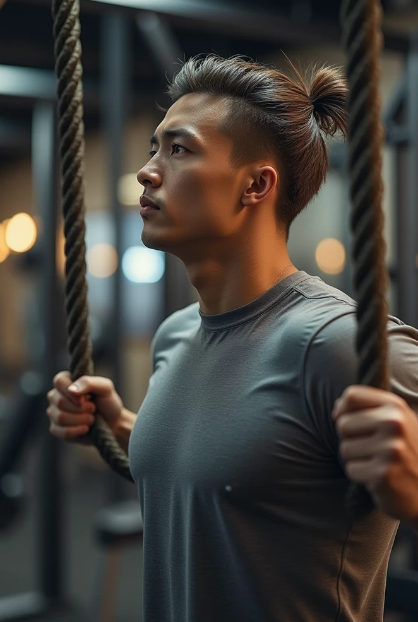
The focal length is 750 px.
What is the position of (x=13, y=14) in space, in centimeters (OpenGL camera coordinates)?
(-102, 154, -389)

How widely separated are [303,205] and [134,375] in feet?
15.2

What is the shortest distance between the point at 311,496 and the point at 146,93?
483 centimetres

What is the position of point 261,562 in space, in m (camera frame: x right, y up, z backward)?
(0.06, -0.27, -0.81)

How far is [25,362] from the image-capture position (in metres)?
6.92

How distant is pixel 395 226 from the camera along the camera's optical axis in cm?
286

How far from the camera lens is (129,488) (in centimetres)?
495

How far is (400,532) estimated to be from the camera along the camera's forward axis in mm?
2559

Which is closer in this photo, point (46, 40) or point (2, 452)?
point (2, 452)

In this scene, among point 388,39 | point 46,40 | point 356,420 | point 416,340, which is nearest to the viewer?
point 356,420

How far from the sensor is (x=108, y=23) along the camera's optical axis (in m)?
2.85

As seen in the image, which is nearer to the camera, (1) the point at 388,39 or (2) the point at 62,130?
(2) the point at 62,130

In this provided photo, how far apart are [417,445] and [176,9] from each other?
75.0 inches

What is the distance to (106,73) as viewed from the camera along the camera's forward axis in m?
3.19

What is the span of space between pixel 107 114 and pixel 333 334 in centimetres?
222

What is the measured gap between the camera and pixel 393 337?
800 millimetres

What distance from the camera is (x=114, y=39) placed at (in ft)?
9.16

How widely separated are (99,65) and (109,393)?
13.5 feet

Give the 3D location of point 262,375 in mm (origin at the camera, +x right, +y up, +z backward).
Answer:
(60, -72, -844)

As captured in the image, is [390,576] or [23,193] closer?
[390,576]

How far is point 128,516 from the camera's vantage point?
2.49 m

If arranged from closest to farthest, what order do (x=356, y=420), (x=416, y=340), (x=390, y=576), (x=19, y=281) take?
(x=356, y=420), (x=416, y=340), (x=390, y=576), (x=19, y=281)

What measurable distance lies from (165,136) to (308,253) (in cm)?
355
